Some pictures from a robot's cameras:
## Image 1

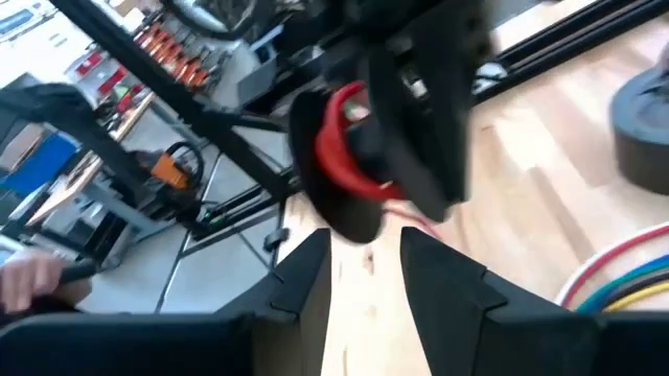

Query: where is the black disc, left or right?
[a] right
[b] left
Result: [a] right
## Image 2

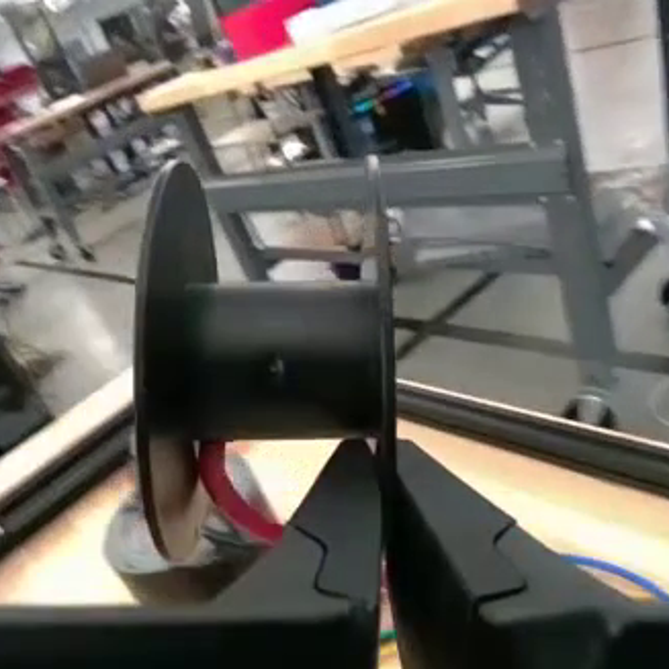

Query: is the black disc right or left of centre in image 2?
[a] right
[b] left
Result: [b] left
